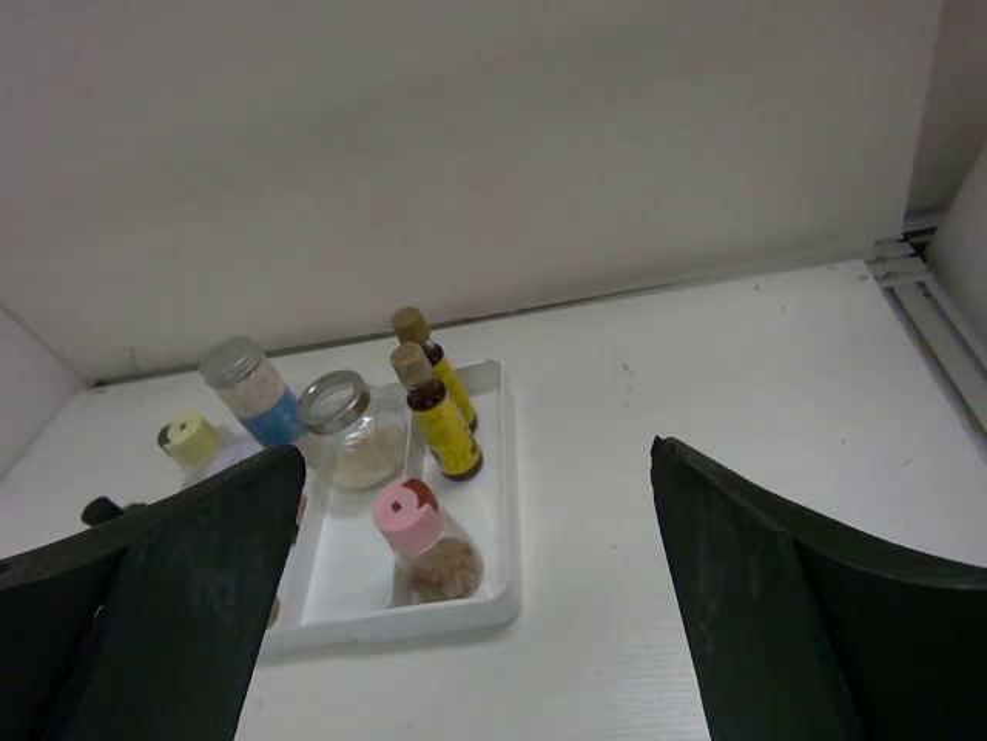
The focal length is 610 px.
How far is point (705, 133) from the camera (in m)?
0.607
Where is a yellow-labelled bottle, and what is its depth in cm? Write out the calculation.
Location: (443, 428)
Opposite edges: (415, 423), (453, 402)
Span in the image = sqrt((453 - 415)^2 + (423 - 402)^2) = 43 px
True span ≈ 3.8 cm
Depth = focal length * true span / span in the image = 610 * 3.8 / 43 = 53.9 cm
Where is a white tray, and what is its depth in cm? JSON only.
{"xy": [344, 593], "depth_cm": 52.7}
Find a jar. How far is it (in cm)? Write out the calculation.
Location: (347, 412)
Opposite edges: (338, 370), (374, 485)
Span in the image = sqrt((374 - 338)^2 + (485 - 370)^2) = 121 px
True span ≈ 11.5 cm
Depth = focal length * true span / span in the image = 610 * 11.5 / 121 = 58.0 cm
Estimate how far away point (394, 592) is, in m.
0.496
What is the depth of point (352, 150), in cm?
65.0
